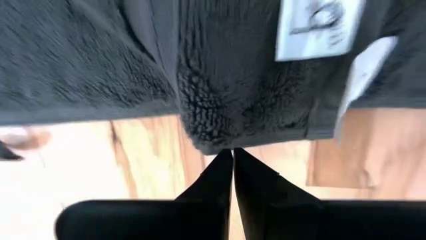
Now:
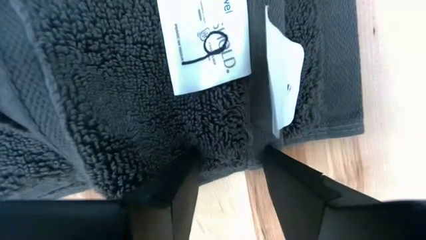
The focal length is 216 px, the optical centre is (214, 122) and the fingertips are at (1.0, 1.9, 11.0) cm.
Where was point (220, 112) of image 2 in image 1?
[305, 80]
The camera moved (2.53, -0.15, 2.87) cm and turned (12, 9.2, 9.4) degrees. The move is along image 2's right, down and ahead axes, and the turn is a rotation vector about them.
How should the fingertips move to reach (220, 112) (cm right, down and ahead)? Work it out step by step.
Match in image 1: (305, 80)
Lens distortion: small
Corrected for the turn = (305, 80) rotated by (-12, -9.2, -9.4) degrees = (261, 116)
Parallax in x = 261 - 220 = 41 px
Pixels from centre = 261 - 214 = 47 px
Depth = (focal length * move right - pixels from centre * move ahead) / parallax = (216 * 2.53 - 47 * 2.87) / 41 = (546.48 - 134.89) / 41 = 411.59 / 41 = 10.0 cm
Right of the camera = (x - centre x) * depth / focal length = (220 - 214) * 10.0 / 216 = 0.3 cm
Down from the camera = (y - centre y) * depth / focal length = (112 - 122) * 10.0 / 216 = -0.5 cm
From the fingertips = (right, down, depth) - fingertips = (0.3, -0.5, 10.0) - (1.0, 1.9, 11.0) = (-0.7, -2.4, -1.0) cm
Is that point where the fingertips would close? no
